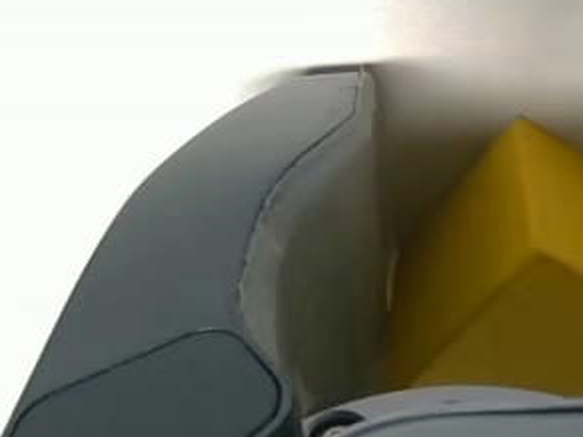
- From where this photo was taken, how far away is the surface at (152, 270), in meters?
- 0.085 m
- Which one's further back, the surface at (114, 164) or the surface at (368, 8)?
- The surface at (114, 164)
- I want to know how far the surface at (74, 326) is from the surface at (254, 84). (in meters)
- 0.069 m
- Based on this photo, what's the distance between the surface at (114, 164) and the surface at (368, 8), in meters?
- 0.060 m
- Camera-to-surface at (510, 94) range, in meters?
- 0.131 m
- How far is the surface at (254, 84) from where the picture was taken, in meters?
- 0.139 m
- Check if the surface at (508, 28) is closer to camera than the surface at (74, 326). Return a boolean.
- False
